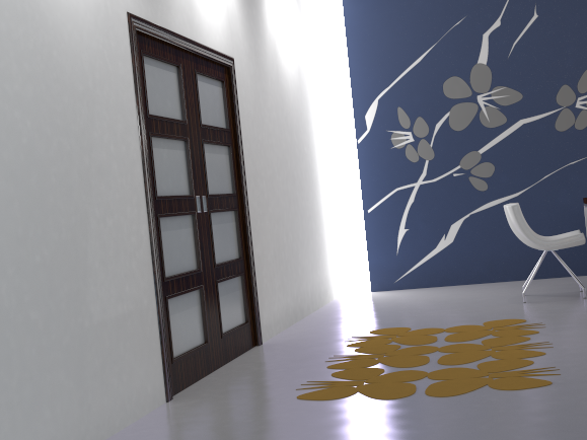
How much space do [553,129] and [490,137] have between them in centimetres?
61

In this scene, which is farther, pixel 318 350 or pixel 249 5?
pixel 249 5

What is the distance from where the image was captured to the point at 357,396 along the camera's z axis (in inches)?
173

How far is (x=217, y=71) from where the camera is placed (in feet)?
20.1

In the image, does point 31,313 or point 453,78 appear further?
point 453,78

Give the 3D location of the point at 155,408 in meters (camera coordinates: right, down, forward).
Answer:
(-0.70, 0.96, 4.63)

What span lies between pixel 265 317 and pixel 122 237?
235cm

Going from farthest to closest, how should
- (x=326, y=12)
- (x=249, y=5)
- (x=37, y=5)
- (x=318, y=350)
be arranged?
(x=326, y=12), (x=249, y=5), (x=318, y=350), (x=37, y=5)

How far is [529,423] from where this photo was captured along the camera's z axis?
3583 mm

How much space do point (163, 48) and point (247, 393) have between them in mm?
2037

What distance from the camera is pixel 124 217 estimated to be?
4.48 m

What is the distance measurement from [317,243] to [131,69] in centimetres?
402

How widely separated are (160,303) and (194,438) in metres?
1.03

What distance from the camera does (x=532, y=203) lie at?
8.81 m

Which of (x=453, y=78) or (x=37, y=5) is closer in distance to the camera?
(x=37, y=5)

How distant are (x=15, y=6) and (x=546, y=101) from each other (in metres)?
6.23

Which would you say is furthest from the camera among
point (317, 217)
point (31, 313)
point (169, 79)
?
point (317, 217)

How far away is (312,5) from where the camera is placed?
30.3 ft

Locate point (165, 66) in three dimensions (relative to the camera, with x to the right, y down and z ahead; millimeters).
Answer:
(-747, -900, 5286)

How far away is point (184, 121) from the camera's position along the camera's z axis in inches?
214

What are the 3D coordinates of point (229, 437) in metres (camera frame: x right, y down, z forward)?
(-0.27, 0.93, 3.88)

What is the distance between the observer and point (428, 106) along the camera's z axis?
904 cm

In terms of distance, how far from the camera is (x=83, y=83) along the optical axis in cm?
419
